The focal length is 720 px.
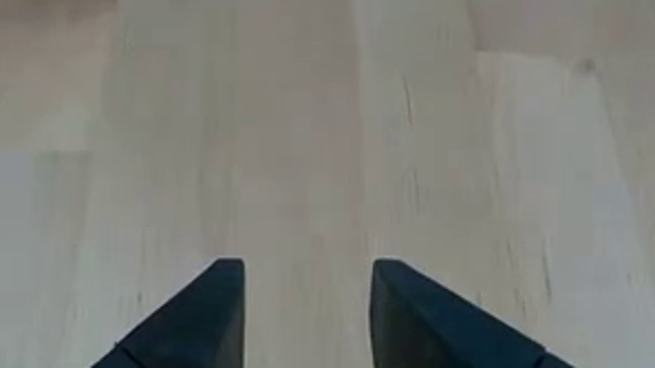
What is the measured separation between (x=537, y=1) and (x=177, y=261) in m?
0.182

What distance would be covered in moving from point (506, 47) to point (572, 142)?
46 mm

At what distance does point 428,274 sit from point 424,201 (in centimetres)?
2.6

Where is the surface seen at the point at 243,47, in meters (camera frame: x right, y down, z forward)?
(-0.032, -0.051, 0.263)

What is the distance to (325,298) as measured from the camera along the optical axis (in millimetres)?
220

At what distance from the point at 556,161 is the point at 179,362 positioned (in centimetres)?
21.3

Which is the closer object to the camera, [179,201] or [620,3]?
[179,201]

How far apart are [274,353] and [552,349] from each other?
3.31 inches

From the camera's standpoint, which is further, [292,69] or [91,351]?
[292,69]

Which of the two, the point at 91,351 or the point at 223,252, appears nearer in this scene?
the point at 91,351

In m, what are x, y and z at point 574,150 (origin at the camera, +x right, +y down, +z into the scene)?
(0.086, -0.012, 0.263)

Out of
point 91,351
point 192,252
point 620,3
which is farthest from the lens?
point 620,3

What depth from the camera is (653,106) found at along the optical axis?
0.279 metres

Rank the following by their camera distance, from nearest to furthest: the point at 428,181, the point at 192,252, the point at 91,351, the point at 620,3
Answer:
the point at 91,351 < the point at 192,252 < the point at 428,181 < the point at 620,3

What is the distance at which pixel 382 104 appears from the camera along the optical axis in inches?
10.21

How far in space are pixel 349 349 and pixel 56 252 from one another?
0.306ft

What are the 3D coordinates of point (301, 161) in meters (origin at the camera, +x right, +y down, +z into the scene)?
(-0.010, -0.007, 0.242)

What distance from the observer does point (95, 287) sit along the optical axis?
209 millimetres

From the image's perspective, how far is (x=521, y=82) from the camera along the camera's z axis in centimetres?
27.5

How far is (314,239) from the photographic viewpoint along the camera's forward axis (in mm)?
229

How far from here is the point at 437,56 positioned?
27.5 centimetres

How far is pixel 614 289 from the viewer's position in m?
0.238

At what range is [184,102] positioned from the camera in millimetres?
246
